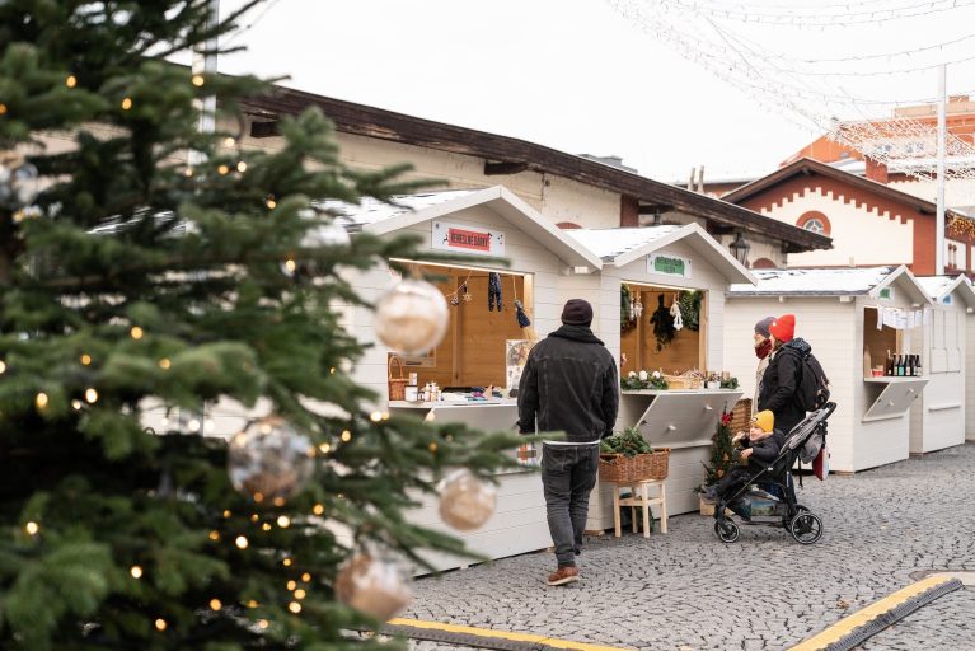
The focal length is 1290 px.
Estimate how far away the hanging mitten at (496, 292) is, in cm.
1114.1
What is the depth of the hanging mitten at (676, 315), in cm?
1394.5
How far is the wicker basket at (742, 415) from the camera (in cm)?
1377.3
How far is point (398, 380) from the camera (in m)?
9.820
